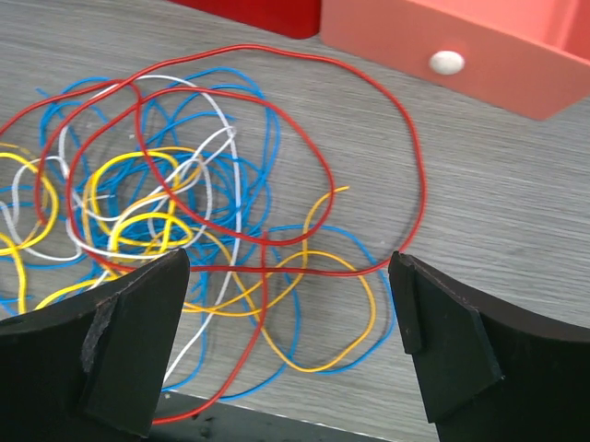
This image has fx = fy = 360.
The spot at 37,94 has a depth from the camera of 27.5 cm.
Measured from the camera, the farther of the spot at 88,354 and the salmon tray at 479,55 is the salmon tray at 479,55.
In the real scene, the spot at 546,141 and the salmon tray at 479,55 are separated by 9.4 cm, point to point.
In this image, the depth of the spot at 307,367 is roughly 25.0 cm.
